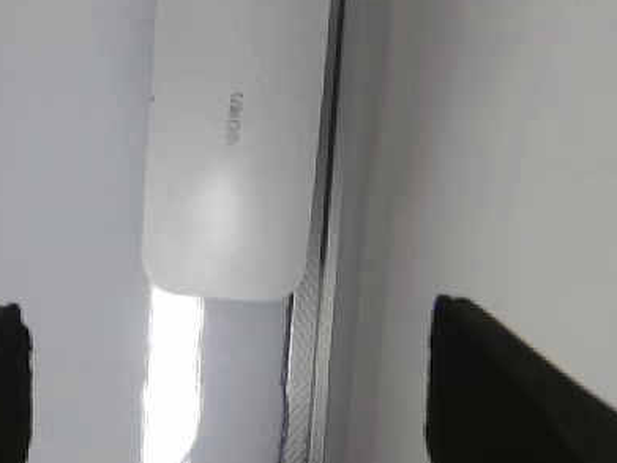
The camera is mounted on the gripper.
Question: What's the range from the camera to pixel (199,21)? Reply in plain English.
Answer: The z-distance from the camera to pixel (199,21) is 29.1 cm.

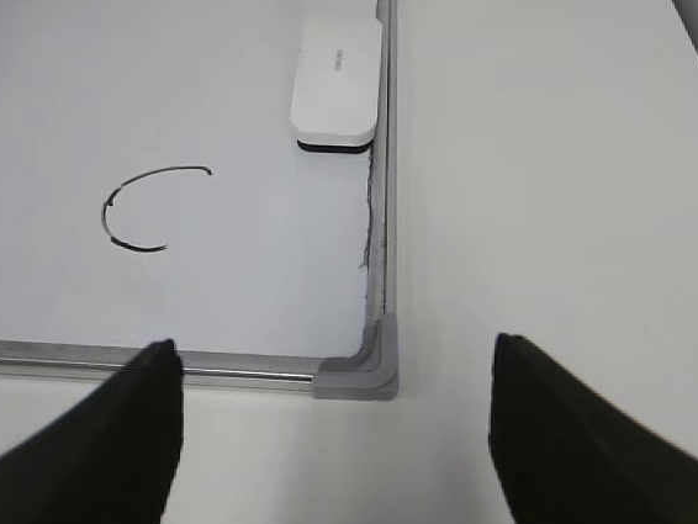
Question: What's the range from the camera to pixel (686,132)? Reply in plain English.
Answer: The z-distance from the camera to pixel (686,132) is 46.1 cm.

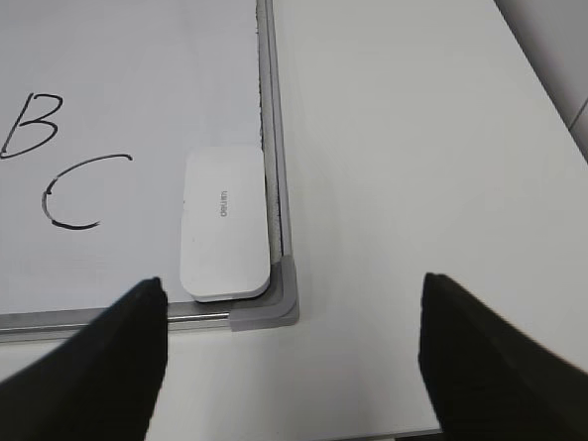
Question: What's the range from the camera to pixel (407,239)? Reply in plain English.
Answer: The z-distance from the camera to pixel (407,239) is 37.7 cm.

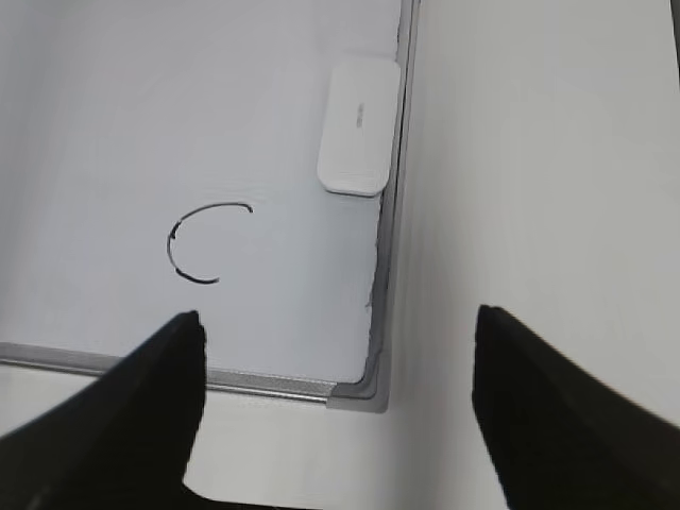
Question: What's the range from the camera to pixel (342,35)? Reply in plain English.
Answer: The z-distance from the camera to pixel (342,35) is 50.7 cm.

